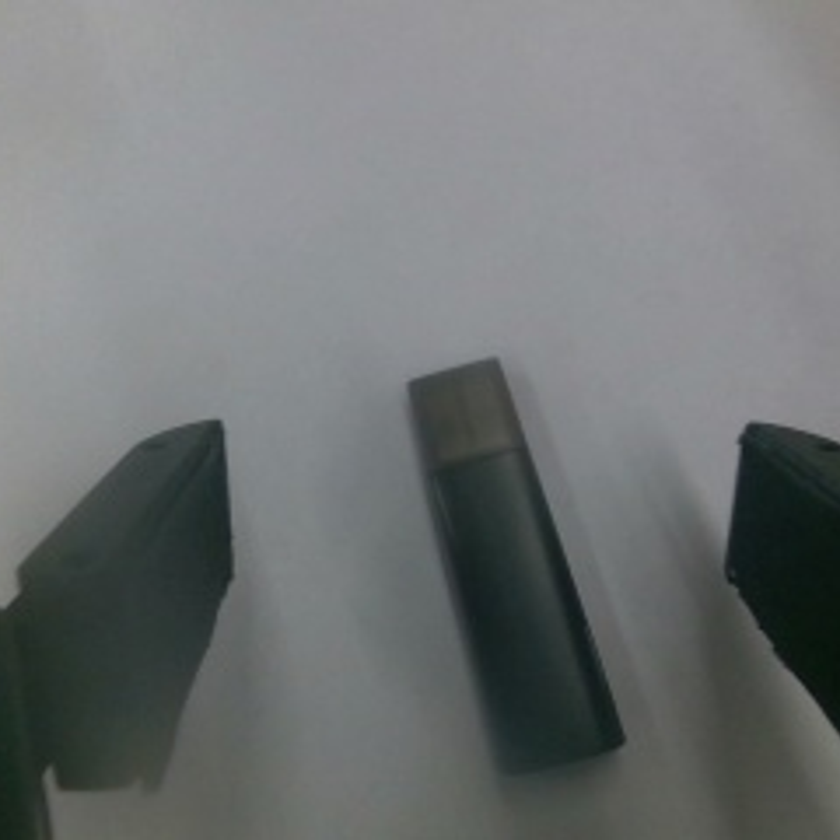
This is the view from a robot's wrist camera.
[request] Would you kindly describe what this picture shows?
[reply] A small, dark, flat stick-shaped object with a brownish-grey end lies on a plain pale surface between two dark gripper fingers.
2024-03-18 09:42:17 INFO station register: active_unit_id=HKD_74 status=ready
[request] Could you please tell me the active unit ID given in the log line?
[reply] HKD_74
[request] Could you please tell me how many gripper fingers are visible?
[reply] Two gripper fingers are visible.
[request] What is the maximum extent of the small dark flat stick at (x=512, y=565) (millimetres)?
[reply] 63 millimeters
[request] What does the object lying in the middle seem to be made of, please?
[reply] Probably plastic, perhaps with some metal
